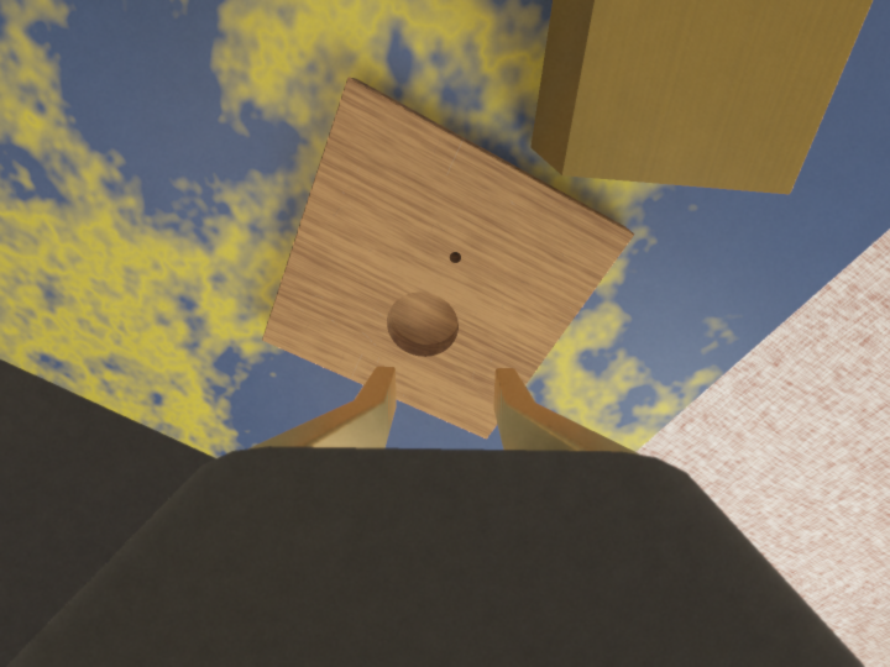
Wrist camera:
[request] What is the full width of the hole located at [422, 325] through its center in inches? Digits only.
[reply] 1.3
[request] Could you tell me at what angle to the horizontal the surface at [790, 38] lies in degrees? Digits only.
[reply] 0
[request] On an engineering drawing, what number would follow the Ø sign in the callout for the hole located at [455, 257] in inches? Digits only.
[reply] 0.2
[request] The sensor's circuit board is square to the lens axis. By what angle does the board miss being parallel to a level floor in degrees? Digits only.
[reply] 28
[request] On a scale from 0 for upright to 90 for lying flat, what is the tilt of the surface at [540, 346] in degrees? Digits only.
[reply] 90
